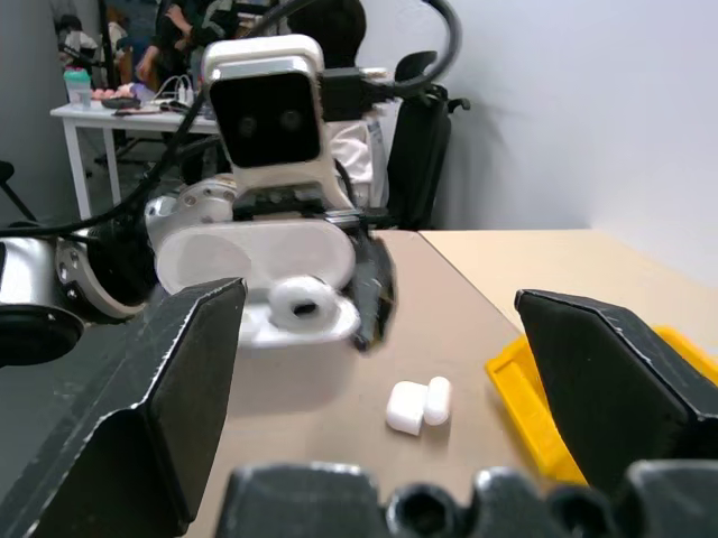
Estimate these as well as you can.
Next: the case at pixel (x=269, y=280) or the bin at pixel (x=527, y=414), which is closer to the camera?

case

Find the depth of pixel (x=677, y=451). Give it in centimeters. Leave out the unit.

5.9

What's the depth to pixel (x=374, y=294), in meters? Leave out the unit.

0.178

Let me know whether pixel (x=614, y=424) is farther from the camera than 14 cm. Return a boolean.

false

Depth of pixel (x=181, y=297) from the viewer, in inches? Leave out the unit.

3.1

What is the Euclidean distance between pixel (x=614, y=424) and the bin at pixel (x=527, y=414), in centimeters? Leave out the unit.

29.9

